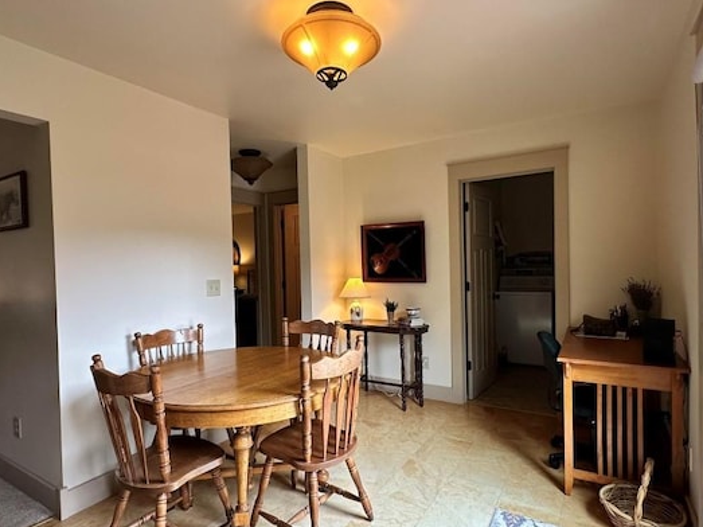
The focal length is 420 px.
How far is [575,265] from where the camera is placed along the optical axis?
3421 mm

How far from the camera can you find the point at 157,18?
1866 millimetres

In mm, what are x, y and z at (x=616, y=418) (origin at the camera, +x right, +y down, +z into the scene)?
(1618, 953, 2630)

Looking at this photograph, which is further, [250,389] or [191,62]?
[191,62]

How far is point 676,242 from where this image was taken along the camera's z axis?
2440 millimetres

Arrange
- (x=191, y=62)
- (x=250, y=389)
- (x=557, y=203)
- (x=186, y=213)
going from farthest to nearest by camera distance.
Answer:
(x=557, y=203) > (x=186, y=213) > (x=191, y=62) > (x=250, y=389)

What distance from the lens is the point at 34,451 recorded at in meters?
2.36

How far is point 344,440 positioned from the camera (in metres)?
2.03

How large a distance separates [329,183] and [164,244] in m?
1.99

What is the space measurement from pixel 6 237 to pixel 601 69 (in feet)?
12.1

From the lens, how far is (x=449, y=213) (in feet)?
13.0

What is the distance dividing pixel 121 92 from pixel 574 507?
136 inches

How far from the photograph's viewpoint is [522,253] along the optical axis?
5583mm

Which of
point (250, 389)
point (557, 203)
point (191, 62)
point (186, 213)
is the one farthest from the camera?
point (557, 203)

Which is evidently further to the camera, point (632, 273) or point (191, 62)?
point (632, 273)

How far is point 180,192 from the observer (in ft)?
9.36

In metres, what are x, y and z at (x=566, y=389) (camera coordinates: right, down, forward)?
(1.20, 0.71, 2.40)

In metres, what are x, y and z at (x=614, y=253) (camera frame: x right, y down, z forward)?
(2.00, -0.07, 3.28)

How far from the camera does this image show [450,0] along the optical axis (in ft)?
5.95

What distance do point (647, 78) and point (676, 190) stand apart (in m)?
0.81

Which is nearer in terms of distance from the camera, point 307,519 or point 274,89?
point 307,519

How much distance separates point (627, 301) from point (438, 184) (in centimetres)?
179

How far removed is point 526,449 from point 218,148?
308 centimetres
